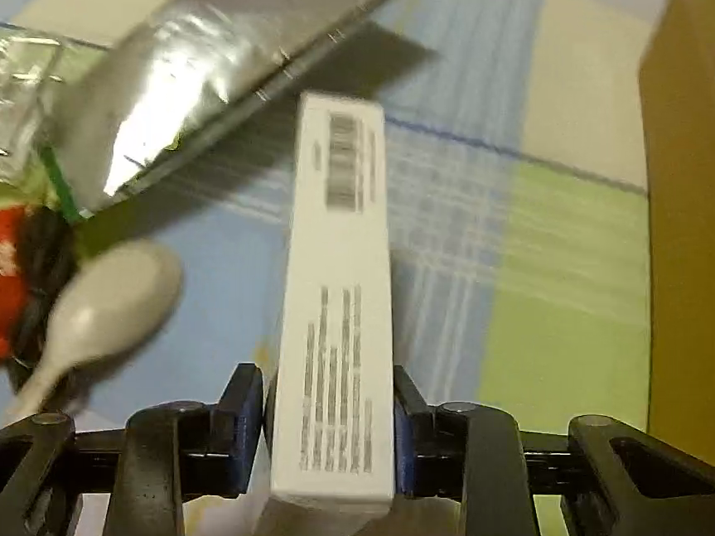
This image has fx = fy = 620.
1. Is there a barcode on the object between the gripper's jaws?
Yes, there is a barcode near its far end.
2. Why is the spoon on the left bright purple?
It isn't purple; it's off-white.
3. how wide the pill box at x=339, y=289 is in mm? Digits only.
22
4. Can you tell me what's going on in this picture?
A black gripper is around a slim white box with printed text, over a plaid cloth in blue, green and cream, with a pale spoon and a shiny silver packet nearby.
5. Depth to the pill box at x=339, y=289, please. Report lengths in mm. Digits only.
127
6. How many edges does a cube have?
Twelve edges
